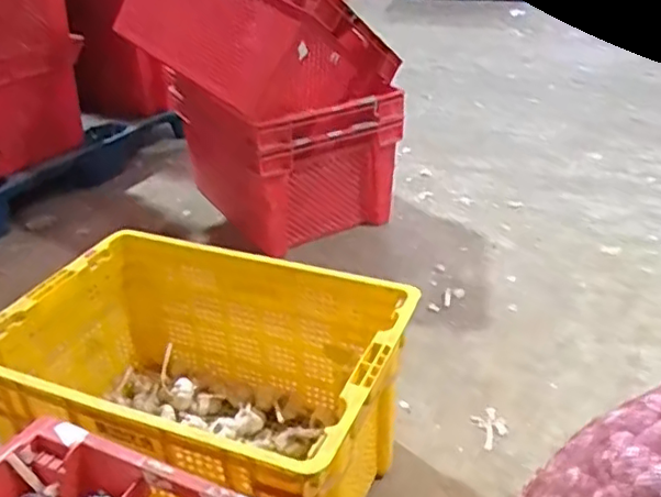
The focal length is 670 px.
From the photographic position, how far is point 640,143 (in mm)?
2422

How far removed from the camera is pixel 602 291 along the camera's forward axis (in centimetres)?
160.9

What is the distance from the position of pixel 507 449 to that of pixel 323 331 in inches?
15.29

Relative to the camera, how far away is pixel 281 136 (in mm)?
1596

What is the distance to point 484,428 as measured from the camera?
122.8 cm

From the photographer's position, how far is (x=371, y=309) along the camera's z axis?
112.8 cm

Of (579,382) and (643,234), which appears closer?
(579,382)

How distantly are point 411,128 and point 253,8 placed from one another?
1.185 metres

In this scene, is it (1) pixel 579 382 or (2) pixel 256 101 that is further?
(2) pixel 256 101

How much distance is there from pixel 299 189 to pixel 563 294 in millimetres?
703

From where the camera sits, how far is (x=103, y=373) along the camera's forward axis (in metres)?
1.256

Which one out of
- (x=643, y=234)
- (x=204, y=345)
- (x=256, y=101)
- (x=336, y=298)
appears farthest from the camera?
(x=643, y=234)

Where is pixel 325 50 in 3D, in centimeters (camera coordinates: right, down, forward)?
(-1.2, -47.7, 160.7)

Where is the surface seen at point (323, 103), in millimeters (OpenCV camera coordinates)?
(-18, -365, 1686)

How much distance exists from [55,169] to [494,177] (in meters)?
1.408

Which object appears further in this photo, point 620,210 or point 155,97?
point 155,97

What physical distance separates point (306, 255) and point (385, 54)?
0.567 m

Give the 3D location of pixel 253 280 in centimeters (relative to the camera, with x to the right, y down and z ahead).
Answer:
(-14.2, 5.9, 122.2)

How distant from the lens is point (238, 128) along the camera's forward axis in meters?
1.762

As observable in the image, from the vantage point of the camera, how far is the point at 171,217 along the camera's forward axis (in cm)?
200.8

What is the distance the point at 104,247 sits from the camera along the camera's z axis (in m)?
1.198

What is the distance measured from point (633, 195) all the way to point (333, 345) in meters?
1.289

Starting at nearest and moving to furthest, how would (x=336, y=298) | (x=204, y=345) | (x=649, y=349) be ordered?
(x=336, y=298) < (x=204, y=345) < (x=649, y=349)
